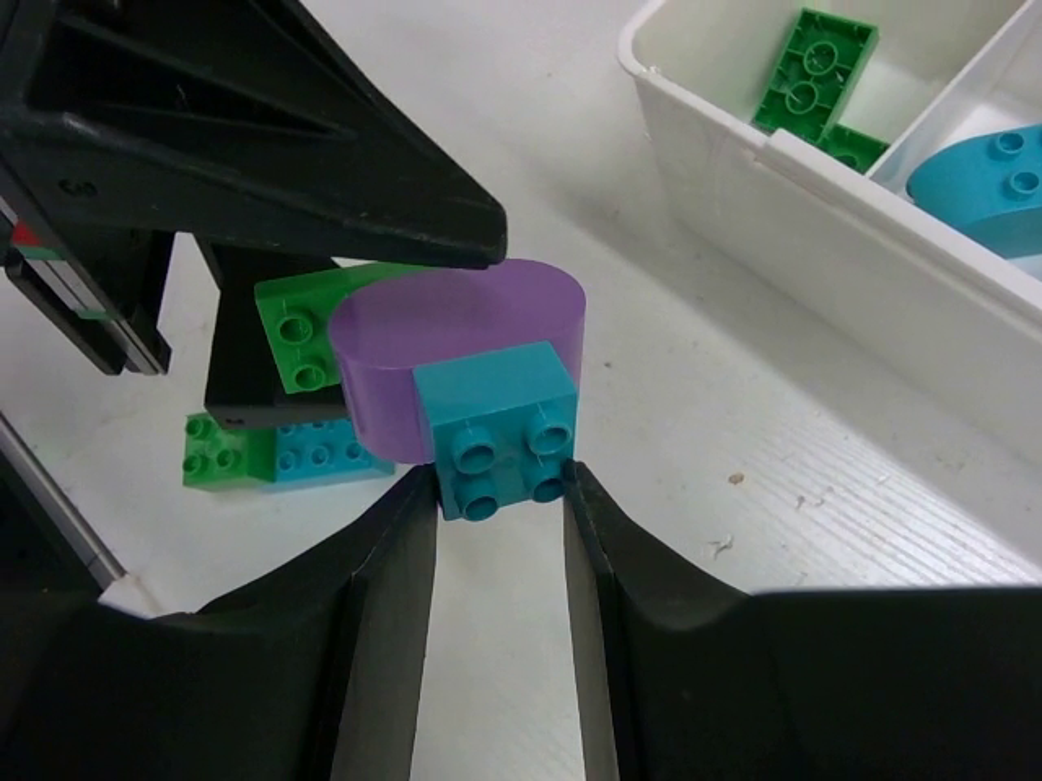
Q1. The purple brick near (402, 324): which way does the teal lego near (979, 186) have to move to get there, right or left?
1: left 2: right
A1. 1

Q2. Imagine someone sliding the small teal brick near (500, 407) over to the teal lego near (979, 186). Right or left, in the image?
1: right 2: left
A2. 1

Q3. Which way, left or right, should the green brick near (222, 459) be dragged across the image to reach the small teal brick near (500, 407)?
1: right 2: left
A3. 1

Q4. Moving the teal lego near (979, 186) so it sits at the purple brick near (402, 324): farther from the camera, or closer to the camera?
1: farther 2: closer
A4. 2

